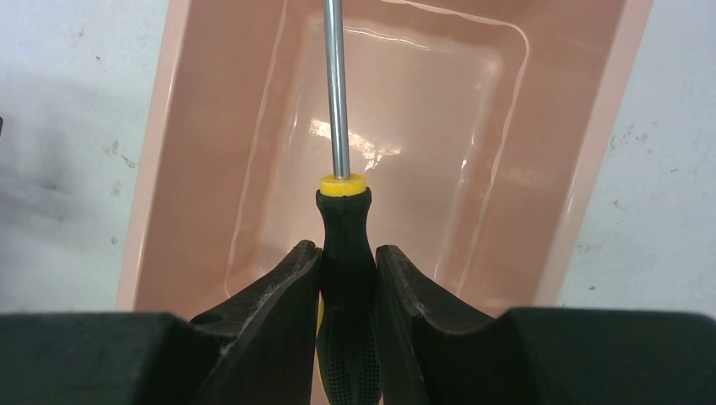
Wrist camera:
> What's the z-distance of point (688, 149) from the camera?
Point (688, 149) sits about 29 centimeters away.
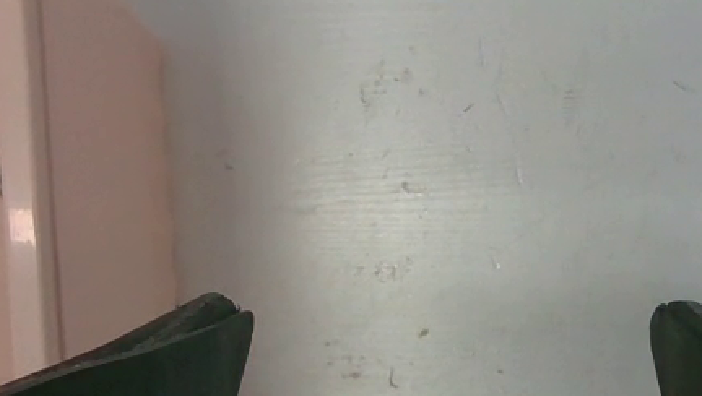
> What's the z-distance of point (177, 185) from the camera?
Point (177, 185) sits about 38 centimeters away.
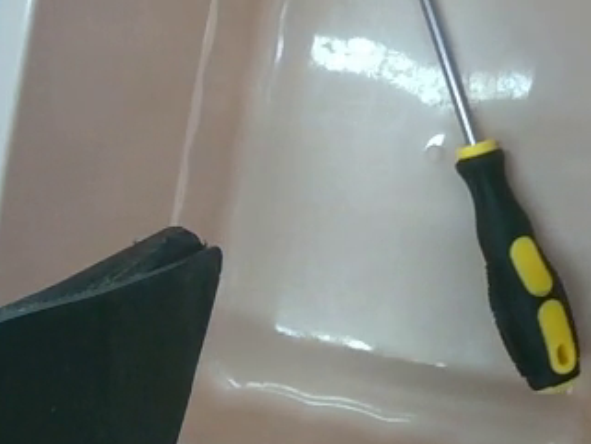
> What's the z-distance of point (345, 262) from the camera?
Point (345, 262) sits about 35 centimeters away.
